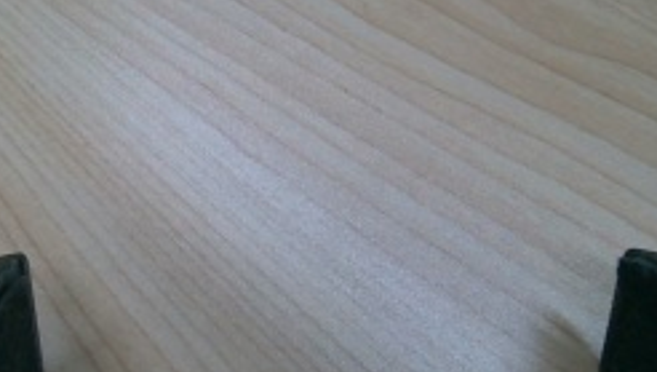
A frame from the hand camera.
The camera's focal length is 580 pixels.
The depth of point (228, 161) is 113 mm.
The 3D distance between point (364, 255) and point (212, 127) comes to 40 mm.
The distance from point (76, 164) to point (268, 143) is 38 mm.
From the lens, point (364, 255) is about 106 mm away.
